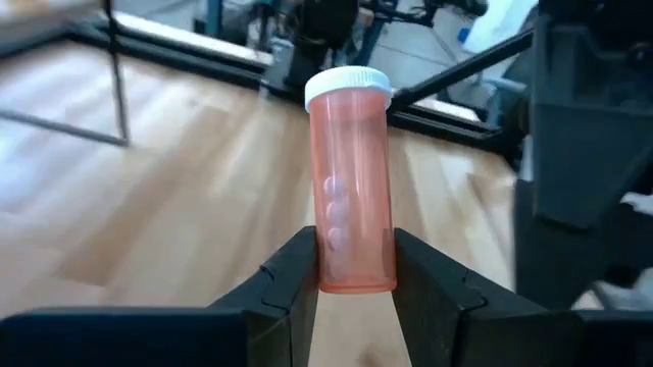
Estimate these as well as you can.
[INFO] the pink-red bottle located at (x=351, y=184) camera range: 9.5 cm
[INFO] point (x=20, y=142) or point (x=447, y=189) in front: Point (x=20, y=142)
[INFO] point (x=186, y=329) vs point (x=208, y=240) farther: Point (x=208, y=240)
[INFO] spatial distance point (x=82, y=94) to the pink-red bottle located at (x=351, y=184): 45.4 cm
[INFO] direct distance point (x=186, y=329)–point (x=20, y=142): 40.4 cm
